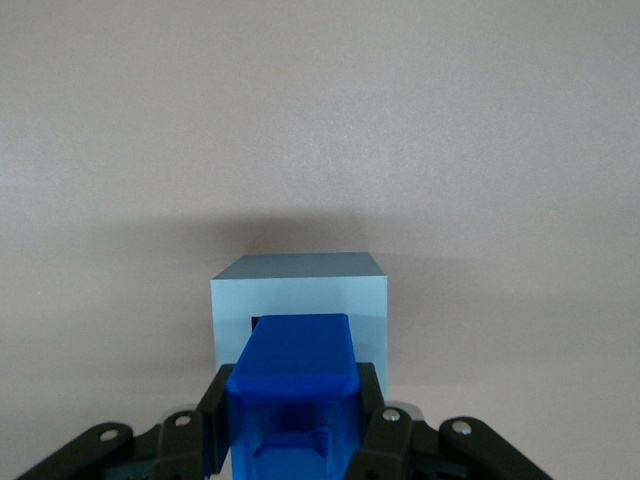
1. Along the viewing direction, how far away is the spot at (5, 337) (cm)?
27.7 centimeters
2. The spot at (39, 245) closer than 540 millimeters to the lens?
yes
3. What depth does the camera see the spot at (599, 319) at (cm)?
27.8 centimeters
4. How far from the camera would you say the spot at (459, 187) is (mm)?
265 millimeters
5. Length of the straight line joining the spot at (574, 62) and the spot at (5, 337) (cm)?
44.1 centimeters
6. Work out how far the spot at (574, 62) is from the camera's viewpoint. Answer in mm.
254 millimeters
